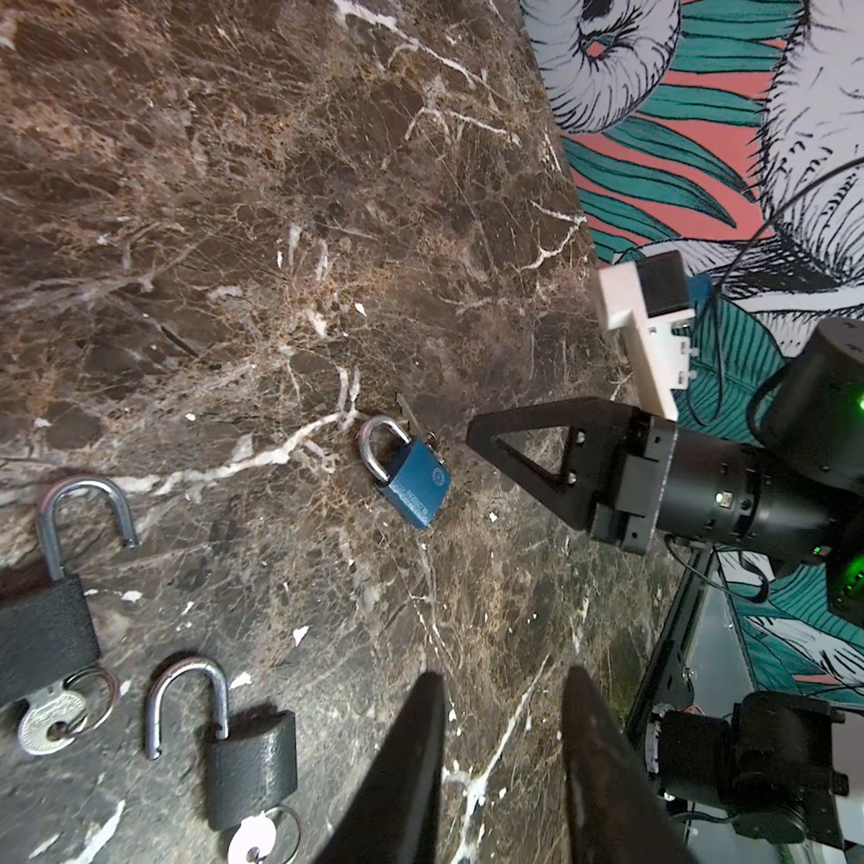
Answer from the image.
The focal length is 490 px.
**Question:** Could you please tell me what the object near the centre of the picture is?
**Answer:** It is a small blue padlock with a silver shackle.

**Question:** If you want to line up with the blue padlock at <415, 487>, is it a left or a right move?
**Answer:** Left

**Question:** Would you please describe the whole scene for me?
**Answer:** Several padlocks, some with keys attached, lie on a brown marble-patterned surface with white veins. A black robot arm with a gripper reaches in from the right, and two dark gripper fingers are visible at the bottom edge. Behind the surface is a colourful mural with teal leaves, coral areas and black-and-white animal drawings.

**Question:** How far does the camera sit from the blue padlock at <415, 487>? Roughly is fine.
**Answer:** 273 mm

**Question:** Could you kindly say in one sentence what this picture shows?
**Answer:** The picture shows padlocks on a brown marbled surface with black robotic equipment around them and a colourful mural in the background.

